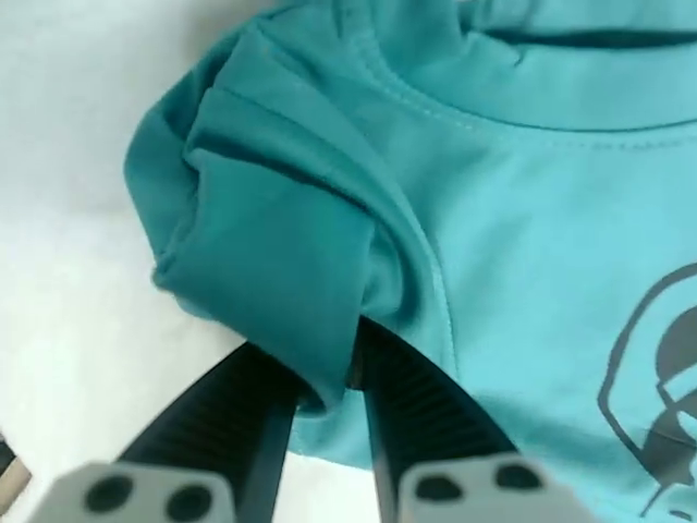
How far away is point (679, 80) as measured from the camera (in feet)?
0.417

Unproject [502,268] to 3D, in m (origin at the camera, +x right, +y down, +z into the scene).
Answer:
(0.043, 0.002, 0.146)

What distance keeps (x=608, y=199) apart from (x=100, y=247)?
148mm

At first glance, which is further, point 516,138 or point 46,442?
point 46,442

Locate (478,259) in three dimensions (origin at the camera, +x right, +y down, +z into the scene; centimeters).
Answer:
(3.5, -0.1, 14.5)

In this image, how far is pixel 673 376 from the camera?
16.4 cm

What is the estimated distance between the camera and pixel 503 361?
15.9 centimetres

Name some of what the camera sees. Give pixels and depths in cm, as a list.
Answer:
- teal shirt (328, 229): 12.4 cm

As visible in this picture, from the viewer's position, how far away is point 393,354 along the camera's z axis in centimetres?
11.7

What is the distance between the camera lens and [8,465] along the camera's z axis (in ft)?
0.577

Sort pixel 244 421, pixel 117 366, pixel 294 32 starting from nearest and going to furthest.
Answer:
pixel 244 421, pixel 294 32, pixel 117 366

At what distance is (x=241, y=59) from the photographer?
0.120 meters

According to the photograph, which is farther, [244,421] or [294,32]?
[294,32]

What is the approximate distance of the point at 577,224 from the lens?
143 mm

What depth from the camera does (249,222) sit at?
119 mm

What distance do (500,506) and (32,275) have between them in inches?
5.76

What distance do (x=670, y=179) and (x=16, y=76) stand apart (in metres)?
0.179

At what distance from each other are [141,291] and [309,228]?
0.065 metres
